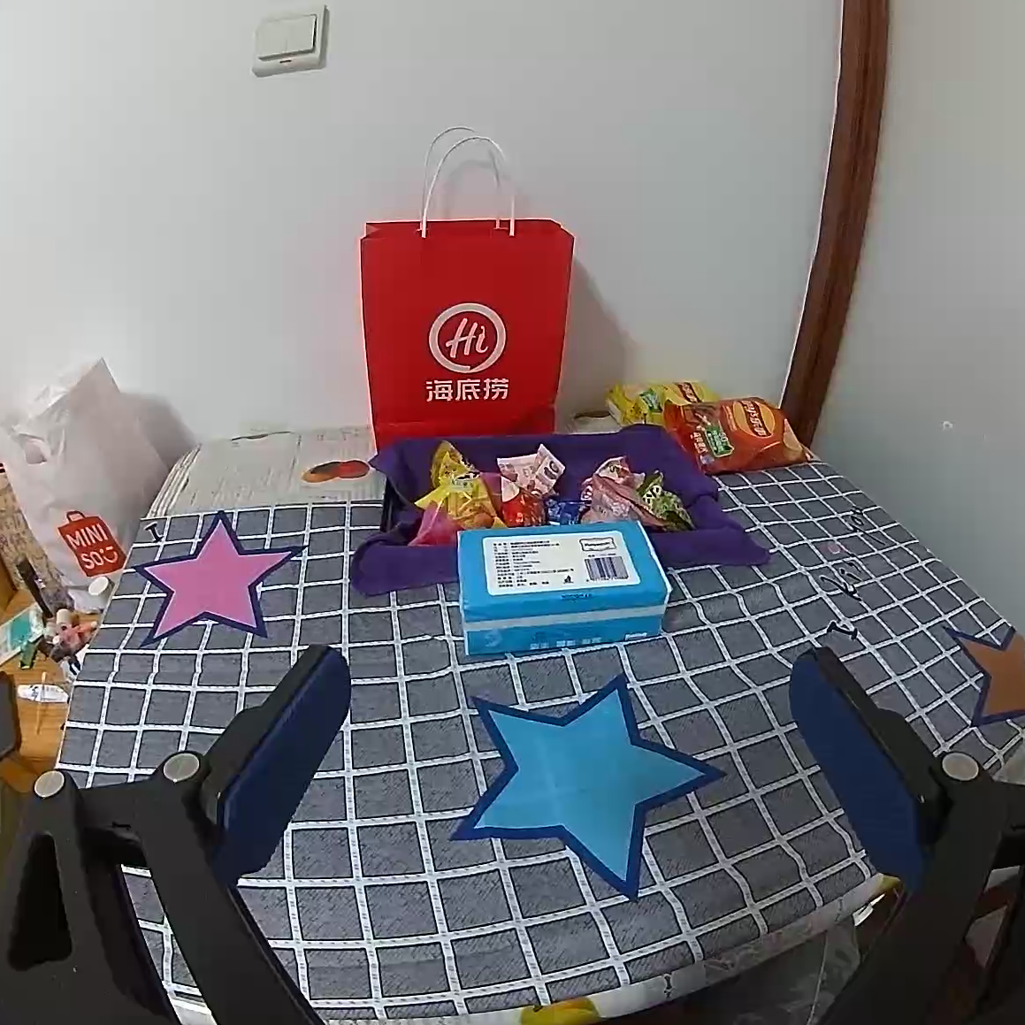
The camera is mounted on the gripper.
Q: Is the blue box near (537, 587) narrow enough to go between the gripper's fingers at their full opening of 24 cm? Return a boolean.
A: true
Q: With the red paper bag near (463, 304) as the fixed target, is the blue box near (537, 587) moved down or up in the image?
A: up
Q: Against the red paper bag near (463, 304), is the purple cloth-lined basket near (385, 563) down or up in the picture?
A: down
